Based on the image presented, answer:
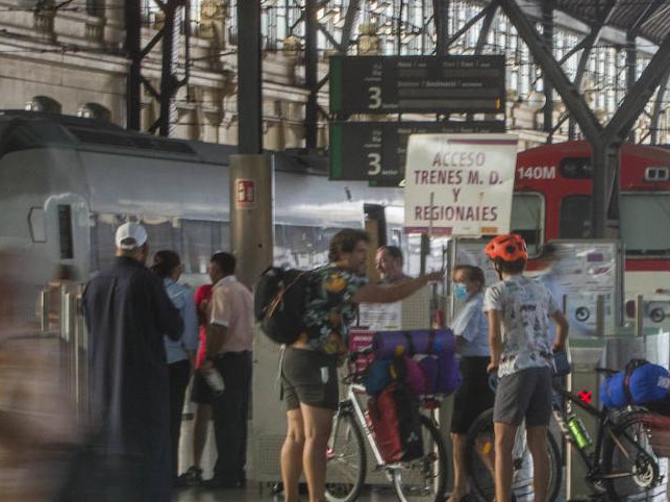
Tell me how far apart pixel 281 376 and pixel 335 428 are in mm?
1045

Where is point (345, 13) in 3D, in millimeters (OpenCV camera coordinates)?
(238, -5467, 45808)

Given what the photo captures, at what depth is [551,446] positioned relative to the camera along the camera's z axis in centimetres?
1228

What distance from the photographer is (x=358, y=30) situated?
1914 inches

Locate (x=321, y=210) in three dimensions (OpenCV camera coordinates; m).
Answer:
(-0.22, -0.65, 32.49)

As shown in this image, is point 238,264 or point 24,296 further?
point 238,264

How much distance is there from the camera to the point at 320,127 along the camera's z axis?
5000cm

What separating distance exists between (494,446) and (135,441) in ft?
7.95

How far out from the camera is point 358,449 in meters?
12.8

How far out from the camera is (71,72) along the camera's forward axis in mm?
40026

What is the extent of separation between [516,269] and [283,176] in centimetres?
1944

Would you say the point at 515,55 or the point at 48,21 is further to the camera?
the point at 515,55

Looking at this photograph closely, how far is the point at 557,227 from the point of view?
2645cm

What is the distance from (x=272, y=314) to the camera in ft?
39.2

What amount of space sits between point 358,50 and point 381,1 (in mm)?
1733

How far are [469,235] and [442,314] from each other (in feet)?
9.42

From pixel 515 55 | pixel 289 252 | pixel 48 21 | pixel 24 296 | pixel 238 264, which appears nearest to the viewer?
pixel 24 296

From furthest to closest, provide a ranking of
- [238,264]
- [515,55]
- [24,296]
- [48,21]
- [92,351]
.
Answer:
[515,55] > [48,21] > [238,264] > [92,351] > [24,296]

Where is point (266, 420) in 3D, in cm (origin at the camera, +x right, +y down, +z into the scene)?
(-49, 120, 1420)

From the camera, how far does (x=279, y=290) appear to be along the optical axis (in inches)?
474

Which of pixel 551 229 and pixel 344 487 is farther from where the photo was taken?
pixel 551 229

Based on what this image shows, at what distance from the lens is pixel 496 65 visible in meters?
24.2

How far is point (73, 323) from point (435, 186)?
3.08m
